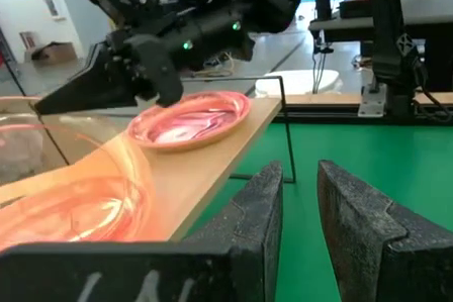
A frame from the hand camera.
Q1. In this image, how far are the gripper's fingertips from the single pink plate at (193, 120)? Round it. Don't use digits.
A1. thirty-four centimetres

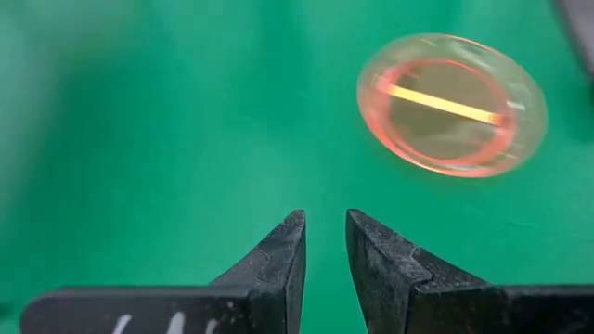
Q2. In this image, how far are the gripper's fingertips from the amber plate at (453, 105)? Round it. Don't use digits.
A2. twenty-five centimetres

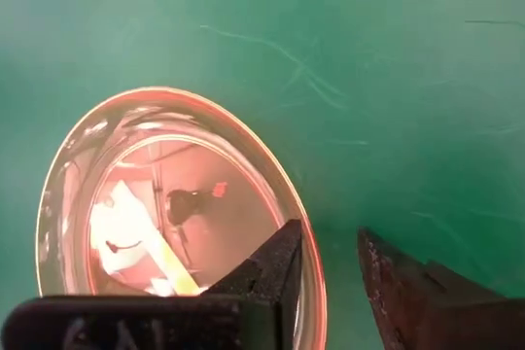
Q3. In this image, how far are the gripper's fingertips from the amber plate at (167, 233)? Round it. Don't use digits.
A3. seven centimetres

